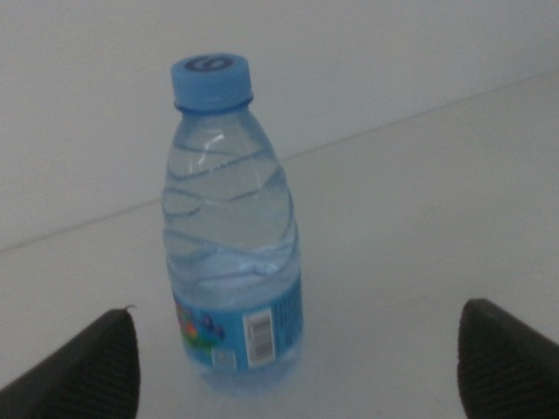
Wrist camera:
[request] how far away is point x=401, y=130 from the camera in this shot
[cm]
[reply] 51.3 cm
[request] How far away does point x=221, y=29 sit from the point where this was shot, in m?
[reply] 0.394 m
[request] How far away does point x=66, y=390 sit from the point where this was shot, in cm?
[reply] 8.6 cm
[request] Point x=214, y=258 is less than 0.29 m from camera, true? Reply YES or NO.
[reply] YES
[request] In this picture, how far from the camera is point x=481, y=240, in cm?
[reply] 36.2 cm
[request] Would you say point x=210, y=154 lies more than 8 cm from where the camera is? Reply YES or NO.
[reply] YES
